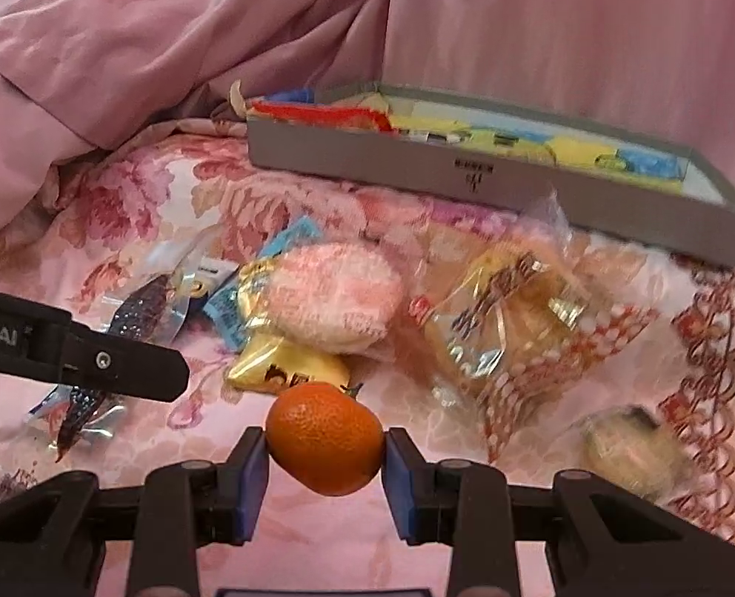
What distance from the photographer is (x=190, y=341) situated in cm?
30.6

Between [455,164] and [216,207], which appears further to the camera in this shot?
[216,207]

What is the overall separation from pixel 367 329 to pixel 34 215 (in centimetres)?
32.0

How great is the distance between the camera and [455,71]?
0.518 meters

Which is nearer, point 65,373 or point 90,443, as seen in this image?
point 65,373

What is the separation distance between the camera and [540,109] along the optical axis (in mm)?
503

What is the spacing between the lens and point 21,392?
9.73 inches

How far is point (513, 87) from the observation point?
1.659 ft

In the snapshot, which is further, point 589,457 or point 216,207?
point 216,207

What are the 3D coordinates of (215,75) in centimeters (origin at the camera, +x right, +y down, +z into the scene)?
(-13.2, -19.9, 44.8)

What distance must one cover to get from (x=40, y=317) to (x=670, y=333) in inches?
11.38

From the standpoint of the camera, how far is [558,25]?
1.502ft

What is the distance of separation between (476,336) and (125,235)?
27.1 centimetres

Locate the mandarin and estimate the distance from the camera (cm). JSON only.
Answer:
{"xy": [325, 440], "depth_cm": 12.6}

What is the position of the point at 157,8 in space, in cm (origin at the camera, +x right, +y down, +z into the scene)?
(-18.3, -26.3, 41.8)

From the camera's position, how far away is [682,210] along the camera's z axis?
27.5cm

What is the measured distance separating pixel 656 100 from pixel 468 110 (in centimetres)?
19.4

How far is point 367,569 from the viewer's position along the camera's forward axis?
0.191 m
